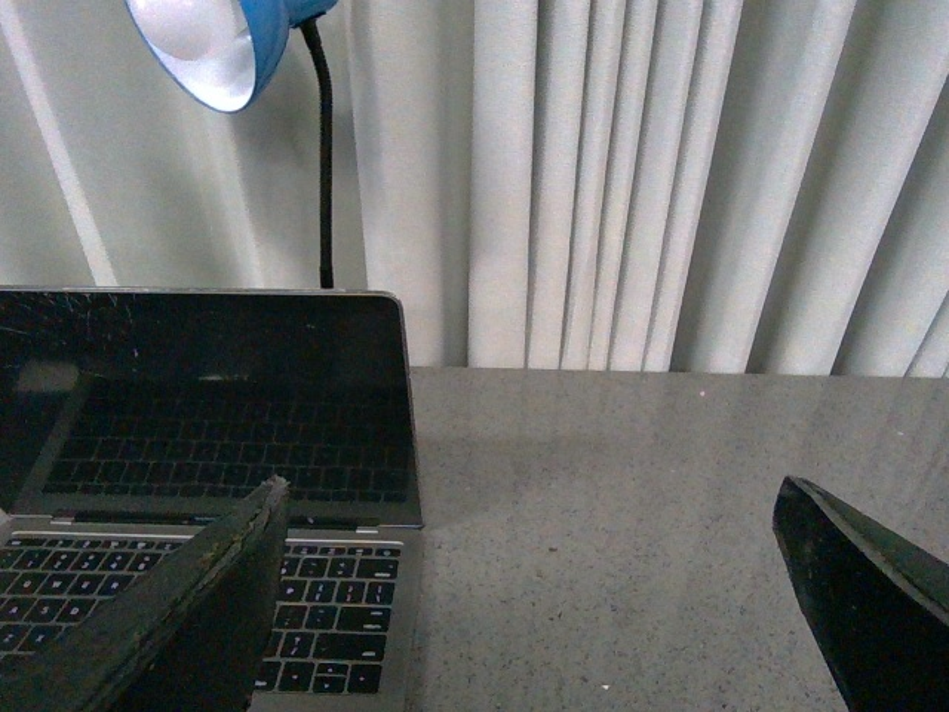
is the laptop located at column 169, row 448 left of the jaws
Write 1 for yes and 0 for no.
1
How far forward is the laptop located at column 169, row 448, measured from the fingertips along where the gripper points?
21.9 centimeters.
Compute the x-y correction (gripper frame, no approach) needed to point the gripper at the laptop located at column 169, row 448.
20.3 centimeters left, 16.4 centimeters down.
